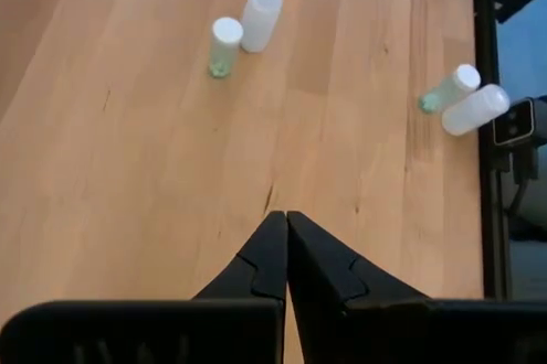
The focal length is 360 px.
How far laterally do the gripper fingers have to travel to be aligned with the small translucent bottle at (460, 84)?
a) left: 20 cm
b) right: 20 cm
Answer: b
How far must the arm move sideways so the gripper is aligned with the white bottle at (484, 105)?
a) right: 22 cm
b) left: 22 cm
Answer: a
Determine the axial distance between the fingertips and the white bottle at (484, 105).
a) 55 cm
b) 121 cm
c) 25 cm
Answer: c
